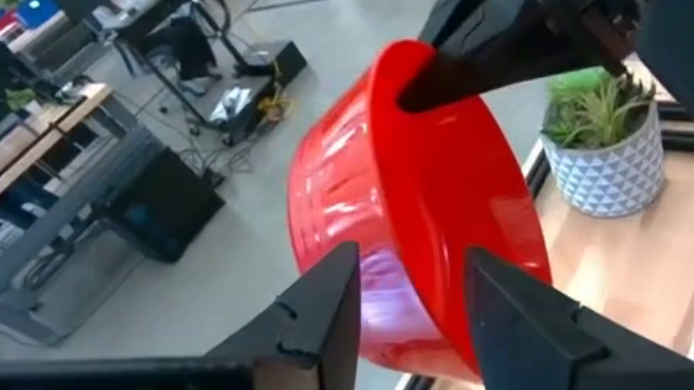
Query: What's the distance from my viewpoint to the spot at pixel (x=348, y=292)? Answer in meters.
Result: ~0.087 meters.
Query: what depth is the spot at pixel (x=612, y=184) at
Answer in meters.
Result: ~0.536 meters.
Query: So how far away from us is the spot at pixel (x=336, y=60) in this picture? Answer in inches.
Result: ~132.2 inches.
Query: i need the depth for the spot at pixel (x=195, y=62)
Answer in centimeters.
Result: ~362.4 centimeters.
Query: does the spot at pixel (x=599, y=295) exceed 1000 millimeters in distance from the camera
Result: Nope.
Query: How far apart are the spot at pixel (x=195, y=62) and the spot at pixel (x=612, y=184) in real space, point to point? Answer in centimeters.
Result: ~355.2 centimeters.
